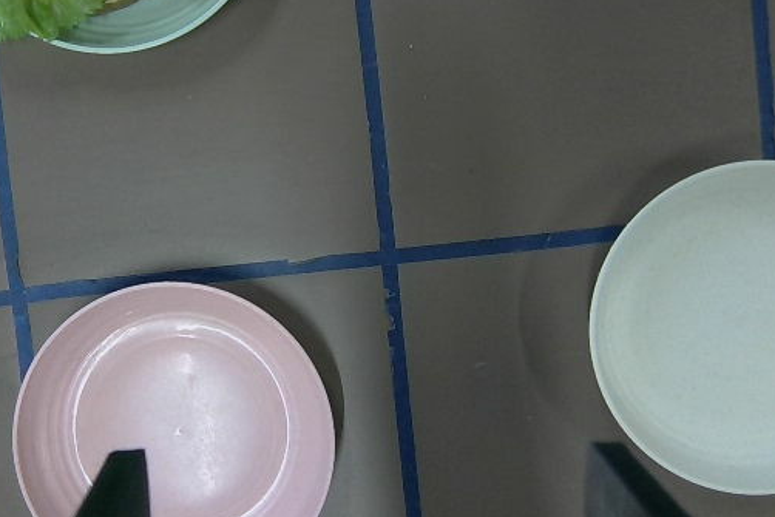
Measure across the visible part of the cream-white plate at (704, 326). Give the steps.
True size ~ 18.8 cm
Edge pixels: (692, 176), (692, 482)
Apparent size = 482 - 176 = 306 px
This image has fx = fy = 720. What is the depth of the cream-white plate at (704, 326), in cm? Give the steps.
Depth = focal length * true size / apparent size = 720 * 18.8 / 306 = 44.2 cm
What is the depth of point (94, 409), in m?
0.47
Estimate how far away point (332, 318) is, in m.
0.47
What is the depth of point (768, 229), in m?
0.44
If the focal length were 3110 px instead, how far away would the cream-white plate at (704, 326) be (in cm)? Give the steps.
Depth = focal length * true size / apparent size = 3110 * 18.8 / 306 = 191.1 cm
